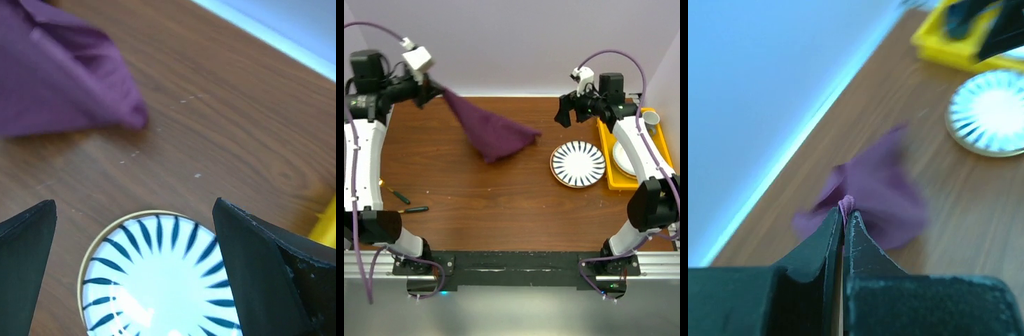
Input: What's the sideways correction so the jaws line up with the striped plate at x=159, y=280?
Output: right 3.0cm
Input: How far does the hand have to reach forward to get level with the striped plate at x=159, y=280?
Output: 3.5cm
